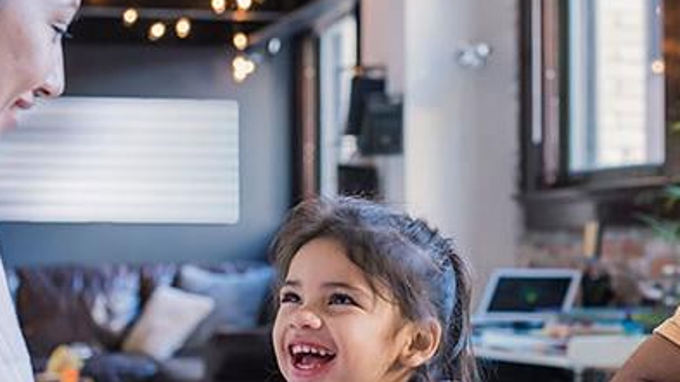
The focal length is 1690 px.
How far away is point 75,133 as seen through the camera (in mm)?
10836

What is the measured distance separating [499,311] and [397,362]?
14.6ft

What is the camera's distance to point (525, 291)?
665 cm

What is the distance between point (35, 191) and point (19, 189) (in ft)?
0.32

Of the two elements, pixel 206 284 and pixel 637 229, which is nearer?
pixel 637 229

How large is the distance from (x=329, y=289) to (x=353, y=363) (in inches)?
4.5

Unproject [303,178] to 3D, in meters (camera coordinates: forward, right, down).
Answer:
(10.93, -0.23, -0.08)

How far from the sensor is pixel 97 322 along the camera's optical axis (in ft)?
32.7

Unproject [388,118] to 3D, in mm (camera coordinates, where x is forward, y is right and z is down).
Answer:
(7972, 229, -343)

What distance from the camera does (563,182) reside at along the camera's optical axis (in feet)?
25.0

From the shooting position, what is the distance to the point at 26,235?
10.7 m

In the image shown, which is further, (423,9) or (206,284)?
(206,284)

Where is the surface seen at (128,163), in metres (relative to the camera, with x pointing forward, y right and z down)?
(10.90, -1.35, -0.18)

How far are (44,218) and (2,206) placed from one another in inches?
10.4

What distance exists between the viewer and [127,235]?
1084 cm

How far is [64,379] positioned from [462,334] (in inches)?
224

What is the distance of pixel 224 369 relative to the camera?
26.3 feet

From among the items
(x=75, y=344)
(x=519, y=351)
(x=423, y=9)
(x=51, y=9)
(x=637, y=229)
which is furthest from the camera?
(x=75, y=344)

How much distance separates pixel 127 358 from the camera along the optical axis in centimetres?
942

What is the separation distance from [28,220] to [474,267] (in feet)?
12.6

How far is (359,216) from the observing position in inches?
87.6

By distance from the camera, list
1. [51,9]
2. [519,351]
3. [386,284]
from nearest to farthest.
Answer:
1. [51,9]
2. [386,284]
3. [519,351]
